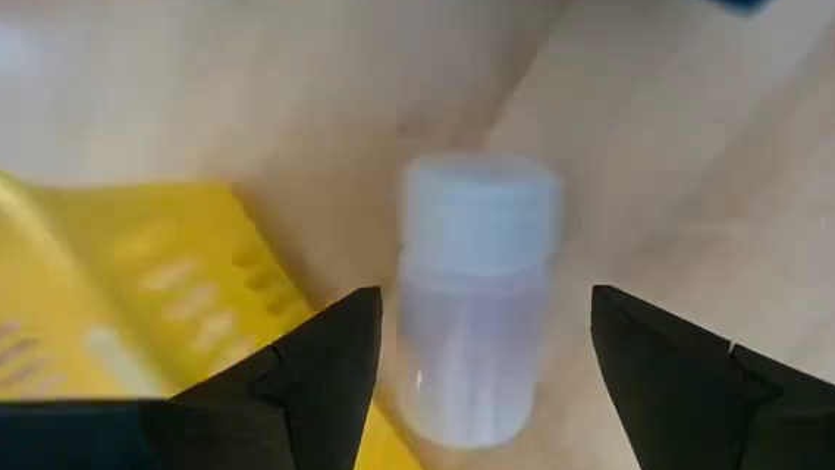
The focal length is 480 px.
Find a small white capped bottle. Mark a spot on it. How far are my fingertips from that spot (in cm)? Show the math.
Where the fingertips would meet: at (491, 310), depth ≈ 11.0 cm
Small white capped bottle: at (468, 332), depth ≈ 11.6 cm
Ahead = object depth − fingertip depth = 11.6 − 11.0 = 0.6 cm
Right of the fingertips ≈ -0.5 cm
Down from the fingertips ≈ 0.7 cm
Distance = √(ahead² + right² + down²) = √(0.6² + (-0.5)² + 0.7²) = 1.0 cm
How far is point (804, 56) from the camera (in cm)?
9.7
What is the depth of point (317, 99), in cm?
11.2
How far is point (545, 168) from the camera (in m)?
0.111
